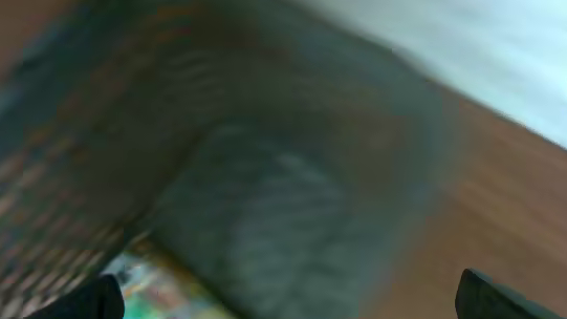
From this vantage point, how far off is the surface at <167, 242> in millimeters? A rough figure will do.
493 mm
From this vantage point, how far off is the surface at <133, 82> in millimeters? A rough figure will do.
447 mm
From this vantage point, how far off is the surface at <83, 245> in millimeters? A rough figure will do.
431 mm
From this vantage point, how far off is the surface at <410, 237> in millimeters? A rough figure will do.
464 mm
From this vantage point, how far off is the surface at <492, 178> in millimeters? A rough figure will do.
480 mm
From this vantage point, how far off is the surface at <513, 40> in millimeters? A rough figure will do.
394 mm
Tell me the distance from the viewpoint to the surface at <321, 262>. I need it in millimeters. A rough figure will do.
464 mm
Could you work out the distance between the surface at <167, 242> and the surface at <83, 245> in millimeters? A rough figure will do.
106 mm
